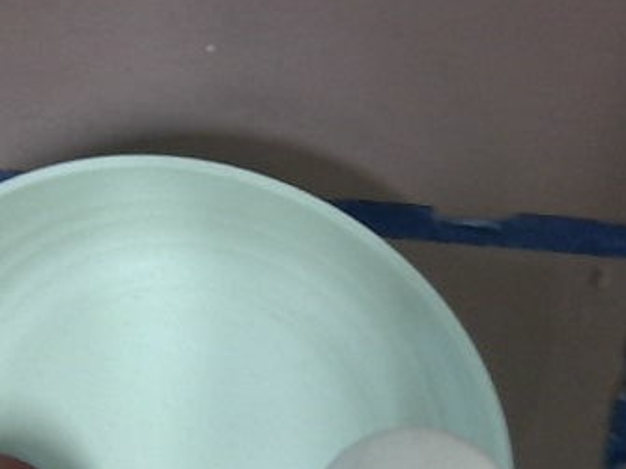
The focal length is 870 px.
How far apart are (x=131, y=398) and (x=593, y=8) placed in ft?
0.55

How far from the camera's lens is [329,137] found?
0.782 ft

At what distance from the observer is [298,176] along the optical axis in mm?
242

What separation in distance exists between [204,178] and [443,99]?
0.217ft

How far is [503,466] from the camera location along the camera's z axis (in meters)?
0.22

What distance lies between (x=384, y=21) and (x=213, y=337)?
10.0cm

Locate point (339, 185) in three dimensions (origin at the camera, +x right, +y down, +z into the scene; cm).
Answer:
(0.7, -1.3, 24.1)

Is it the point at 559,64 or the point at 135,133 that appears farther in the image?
the point at 135,133

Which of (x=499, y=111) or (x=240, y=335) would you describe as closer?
(x=499, y=111)

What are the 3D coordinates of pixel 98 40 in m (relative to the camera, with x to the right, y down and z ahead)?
(-0.058, -0.052, 0.242)

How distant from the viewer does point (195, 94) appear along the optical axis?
241 mm

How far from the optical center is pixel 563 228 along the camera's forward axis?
0.23 meters

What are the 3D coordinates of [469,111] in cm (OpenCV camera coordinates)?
(4.1, -3.2, 23.1)

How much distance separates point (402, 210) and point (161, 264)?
70 millimetres

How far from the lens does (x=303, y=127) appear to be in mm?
239

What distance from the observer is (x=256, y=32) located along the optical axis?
0.771 ft

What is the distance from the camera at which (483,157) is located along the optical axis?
0.23m

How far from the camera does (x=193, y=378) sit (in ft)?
0.84

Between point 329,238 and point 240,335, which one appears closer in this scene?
point 329,238

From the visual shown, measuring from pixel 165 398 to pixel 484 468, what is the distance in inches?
4.98
